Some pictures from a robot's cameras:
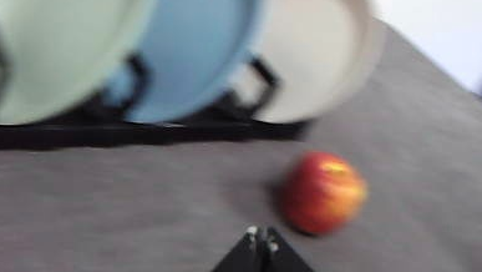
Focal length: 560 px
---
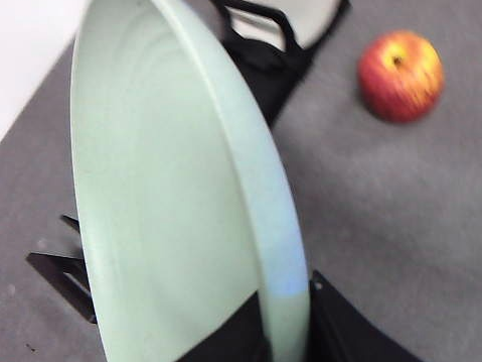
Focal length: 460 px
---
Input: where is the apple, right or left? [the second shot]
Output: right
